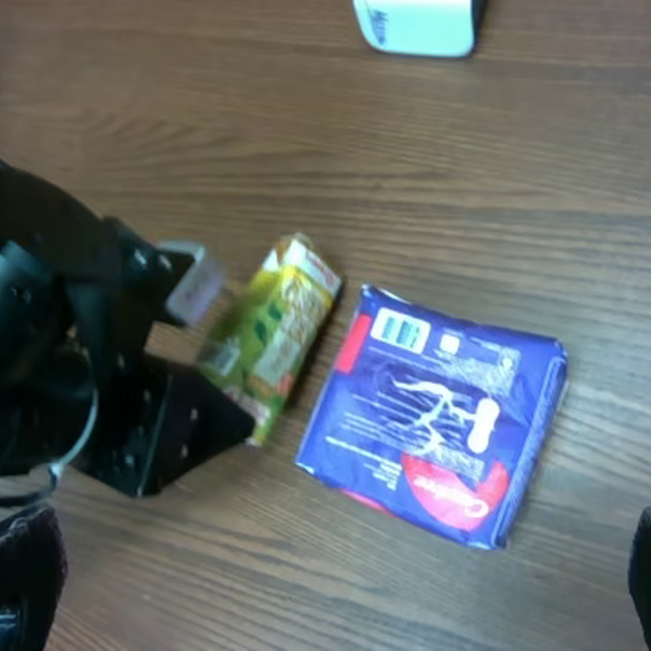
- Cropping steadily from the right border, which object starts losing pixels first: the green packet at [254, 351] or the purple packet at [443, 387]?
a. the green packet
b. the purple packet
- b. the purple packet
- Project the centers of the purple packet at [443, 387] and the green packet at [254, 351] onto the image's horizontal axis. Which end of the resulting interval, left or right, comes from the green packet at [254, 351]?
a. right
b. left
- b. left
